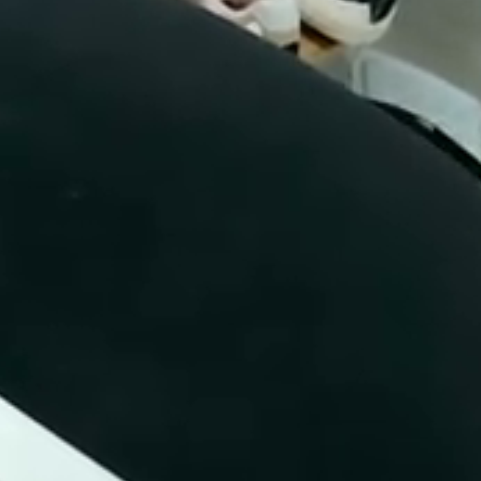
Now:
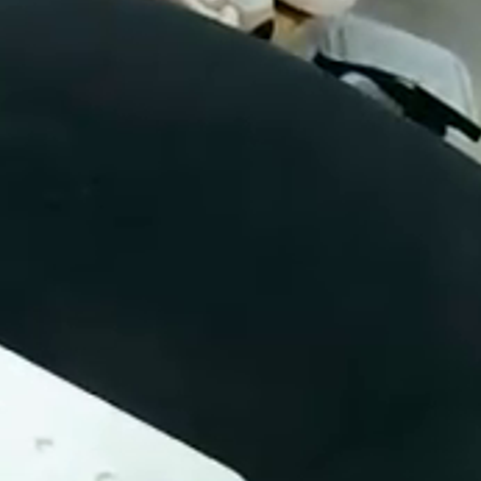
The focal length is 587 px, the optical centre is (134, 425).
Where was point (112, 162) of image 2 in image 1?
[106, 168]
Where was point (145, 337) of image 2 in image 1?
[121, 371]
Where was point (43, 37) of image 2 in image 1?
[48, 27]
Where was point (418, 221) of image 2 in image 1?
[440, 266]
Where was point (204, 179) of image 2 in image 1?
[207, 197]
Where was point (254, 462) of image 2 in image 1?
out of view
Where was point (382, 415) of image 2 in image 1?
out of view
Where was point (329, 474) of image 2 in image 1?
out of view
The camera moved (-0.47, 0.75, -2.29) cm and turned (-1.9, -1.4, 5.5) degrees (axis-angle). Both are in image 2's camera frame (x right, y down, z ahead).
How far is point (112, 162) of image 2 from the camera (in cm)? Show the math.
In image 1: (106, 168)
Lens distortion: too large to triangulate
Depth by eye ≈ 19.0 cm
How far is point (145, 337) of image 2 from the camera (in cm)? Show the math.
In image 1: (121, 371)
Lens distortion: small
Corrected for the turn = (121, 371) rotated by (1.9, 1.4, -5.5) degrees = (129, 352)
Parallax in x = 129 - 145 = -16 px
Pixels from centre = 129 - 134 = -5 px
Depth = (focal length * move right - pixels from centre * move ahead) / parallax = (587 * (-0.47) - (-5) * (-2.29)) / (-16) = (-275.89 - 11.45) / (-16) = -287.34 / (-16) = 18.0 cm
